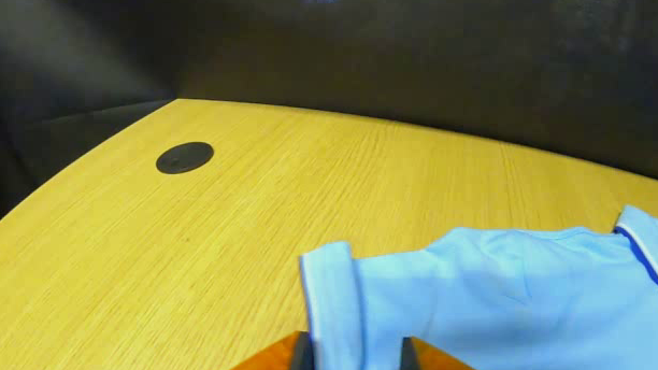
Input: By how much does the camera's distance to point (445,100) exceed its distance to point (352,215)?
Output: 82 millimetres.
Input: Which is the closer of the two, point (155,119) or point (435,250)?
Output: Point (435,250).
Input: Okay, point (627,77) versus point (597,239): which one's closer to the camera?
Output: Point (597,239).
